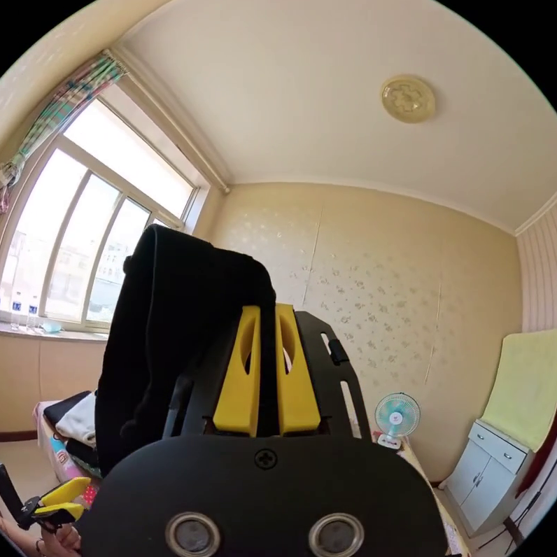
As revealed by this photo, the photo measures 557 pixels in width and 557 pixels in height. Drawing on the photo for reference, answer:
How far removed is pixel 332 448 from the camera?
41mm

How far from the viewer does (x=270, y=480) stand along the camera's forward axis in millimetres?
32

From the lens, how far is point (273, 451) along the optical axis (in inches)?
1.58

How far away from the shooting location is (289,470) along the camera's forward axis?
0.035 metres

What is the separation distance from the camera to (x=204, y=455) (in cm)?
3.7

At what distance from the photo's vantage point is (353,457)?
0.038 metres

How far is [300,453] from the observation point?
0.040m

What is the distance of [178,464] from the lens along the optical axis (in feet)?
0.106

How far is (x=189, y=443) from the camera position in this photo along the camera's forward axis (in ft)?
0.127

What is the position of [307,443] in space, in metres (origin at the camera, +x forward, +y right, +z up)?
(0.042, 0.009, -0.046)

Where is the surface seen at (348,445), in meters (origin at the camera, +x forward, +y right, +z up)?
(0.041, 0.022, -0.047)
